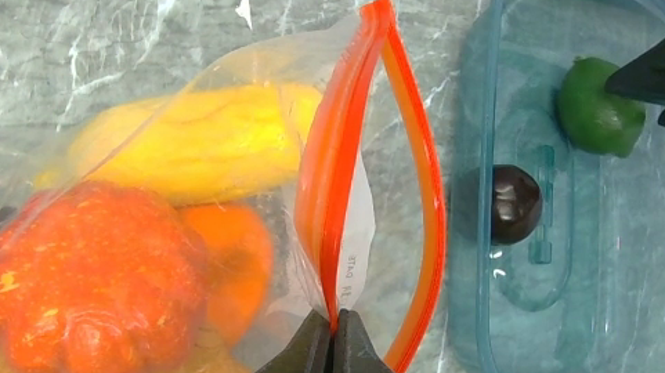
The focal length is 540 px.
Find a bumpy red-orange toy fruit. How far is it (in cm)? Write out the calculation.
Position in the image: (87, 293)
Edge pixels: (15, 371), (176, 211)
Apparent size = sqrt((176 - 15)**2 + (371 - 211)**2) = 227 px
Real size ~ 8.2 cm
Depth = focal length * real size / apparent size = 540 * 8.2 / 227 = 19.5 cm
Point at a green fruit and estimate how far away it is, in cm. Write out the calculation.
Position in the image: (603, 122)
Edge pixels: (559, 93), (643, 121)
Apparent size = sqrt((643 - 559)**2 + (121 - 93)**2) = 89 px
Real size ~ 7.3 cm
Depth = focal length * real size / apparent size = 540 * 7.3 / 89 = 44.3 cm
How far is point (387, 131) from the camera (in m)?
0.408
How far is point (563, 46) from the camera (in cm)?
50.5
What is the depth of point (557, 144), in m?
0.493
